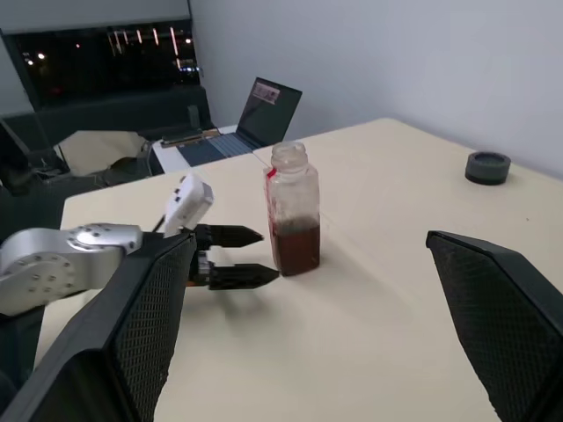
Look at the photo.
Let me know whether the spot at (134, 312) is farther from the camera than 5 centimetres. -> Yes.
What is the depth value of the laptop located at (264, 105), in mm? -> Approx. 1150 millimetres.
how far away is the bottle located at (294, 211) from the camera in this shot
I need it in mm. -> Approx. 365 millimetres.
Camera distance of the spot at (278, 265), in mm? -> Approx. 411 millimetres.
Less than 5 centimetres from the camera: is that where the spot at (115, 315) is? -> No.
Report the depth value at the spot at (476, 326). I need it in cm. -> Approx. 7.9 centimetres.
